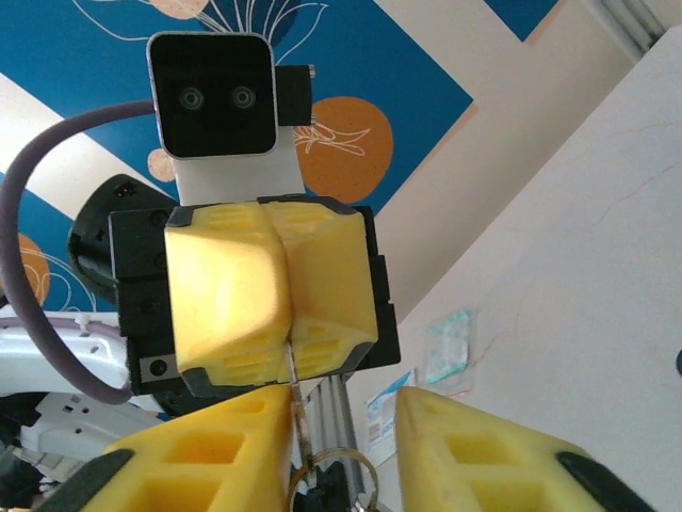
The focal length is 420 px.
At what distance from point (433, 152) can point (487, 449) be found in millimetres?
638

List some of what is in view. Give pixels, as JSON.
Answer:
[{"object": "key", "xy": [297, 397]}]

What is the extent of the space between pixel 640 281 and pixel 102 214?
1.373ft

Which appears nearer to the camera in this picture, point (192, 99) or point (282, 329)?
point (282, 329)

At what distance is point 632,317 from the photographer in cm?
35.1

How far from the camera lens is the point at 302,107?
0.541 ft

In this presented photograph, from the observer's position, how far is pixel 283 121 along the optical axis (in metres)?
0.162

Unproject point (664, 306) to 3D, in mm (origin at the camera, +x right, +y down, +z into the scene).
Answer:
(262, 41, 333)

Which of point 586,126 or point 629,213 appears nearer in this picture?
point 629,213

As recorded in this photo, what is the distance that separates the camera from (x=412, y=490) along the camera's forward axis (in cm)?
7.3

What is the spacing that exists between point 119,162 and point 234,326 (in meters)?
0.644

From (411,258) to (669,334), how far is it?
418 mm

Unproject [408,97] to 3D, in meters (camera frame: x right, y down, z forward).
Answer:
(0.107, -0.243, 0.640)

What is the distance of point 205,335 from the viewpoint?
8.9 centimetres

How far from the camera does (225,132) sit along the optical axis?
0.155 metres

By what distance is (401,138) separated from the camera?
65.5cm

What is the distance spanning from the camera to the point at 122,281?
14.6cm

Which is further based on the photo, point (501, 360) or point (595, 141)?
point (595, 141)
